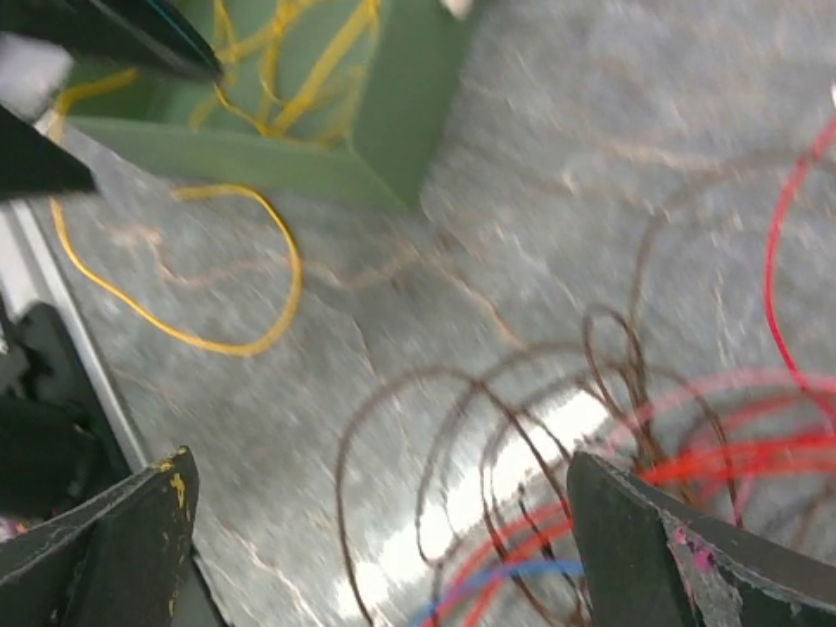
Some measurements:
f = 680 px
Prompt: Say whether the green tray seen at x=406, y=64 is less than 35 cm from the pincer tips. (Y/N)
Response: Y

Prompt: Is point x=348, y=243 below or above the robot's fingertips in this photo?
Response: above

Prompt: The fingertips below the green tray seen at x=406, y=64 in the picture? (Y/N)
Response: Y

